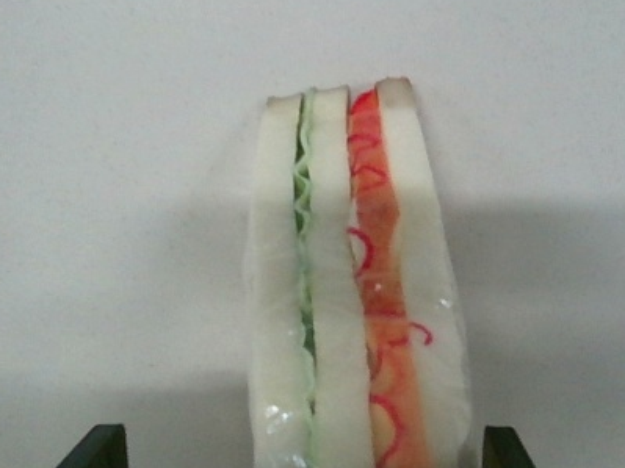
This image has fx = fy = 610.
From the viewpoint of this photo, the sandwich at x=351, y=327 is 14.3cm away.
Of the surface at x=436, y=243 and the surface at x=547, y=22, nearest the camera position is the surface at x=436, y=243.
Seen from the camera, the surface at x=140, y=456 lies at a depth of 22.2cm.
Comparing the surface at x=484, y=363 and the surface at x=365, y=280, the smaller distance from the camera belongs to the surface at x=365, y=280.
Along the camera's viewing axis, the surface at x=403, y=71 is 19.1cm out.
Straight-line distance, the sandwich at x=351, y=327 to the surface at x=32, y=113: 12.6cm.
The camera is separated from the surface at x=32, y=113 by 19.7cm.
